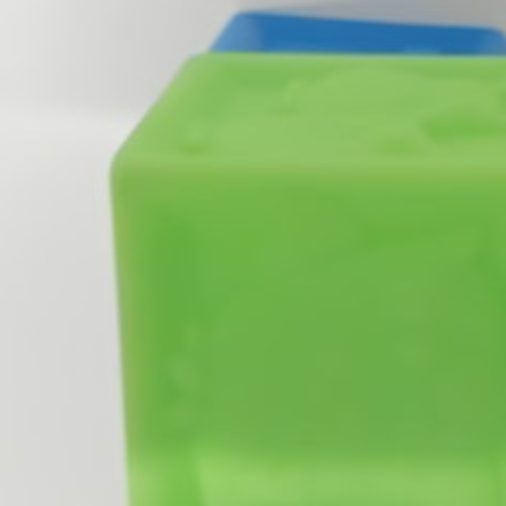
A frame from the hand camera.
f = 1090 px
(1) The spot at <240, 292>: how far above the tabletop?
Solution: 103 millimetres
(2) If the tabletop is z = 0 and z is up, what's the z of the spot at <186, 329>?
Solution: 104 millimetres
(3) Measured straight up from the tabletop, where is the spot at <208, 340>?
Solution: 103 millimetres
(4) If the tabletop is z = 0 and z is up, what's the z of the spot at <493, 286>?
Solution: 102 millimetres
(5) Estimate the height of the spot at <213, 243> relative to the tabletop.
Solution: 103 millimetres
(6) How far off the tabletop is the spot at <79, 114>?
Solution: 0 millimetres
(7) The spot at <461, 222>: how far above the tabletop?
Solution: 102 millimetres
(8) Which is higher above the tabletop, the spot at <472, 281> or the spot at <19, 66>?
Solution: the spot at <472, 281>
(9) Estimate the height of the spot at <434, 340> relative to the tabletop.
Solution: 102 millimetres
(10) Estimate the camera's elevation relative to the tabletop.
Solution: 211 millimetres
